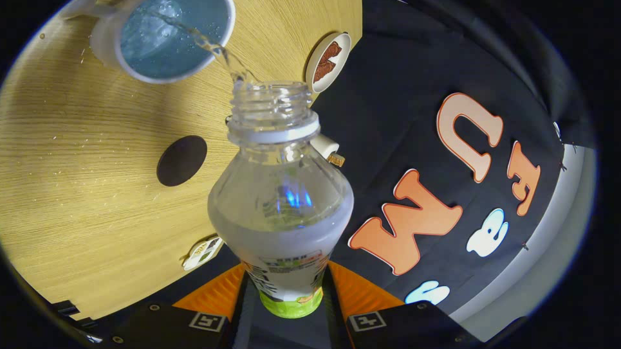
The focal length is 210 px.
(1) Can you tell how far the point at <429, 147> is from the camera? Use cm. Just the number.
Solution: 60.3
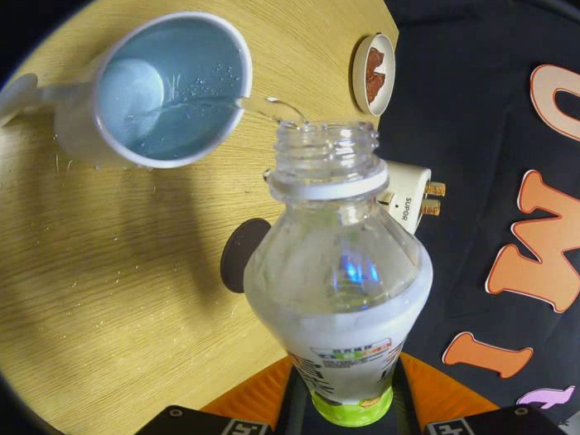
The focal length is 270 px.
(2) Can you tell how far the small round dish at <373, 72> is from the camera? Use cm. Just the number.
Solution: 45.2
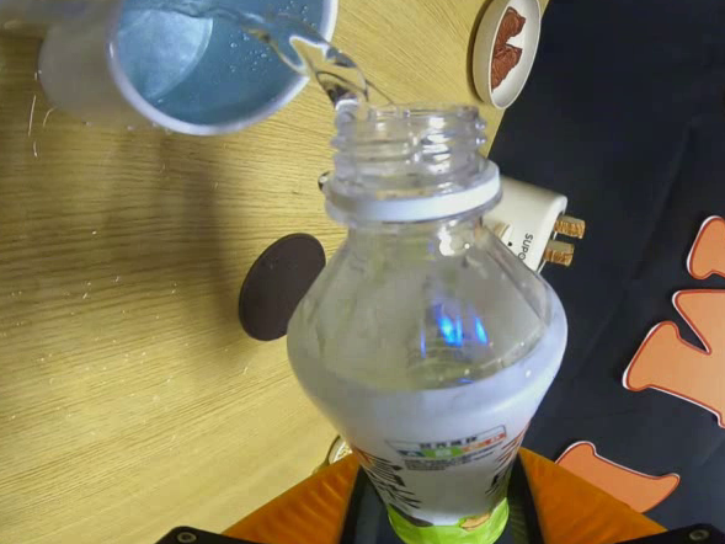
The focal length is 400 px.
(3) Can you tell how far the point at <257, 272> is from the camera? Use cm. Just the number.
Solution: 31.7
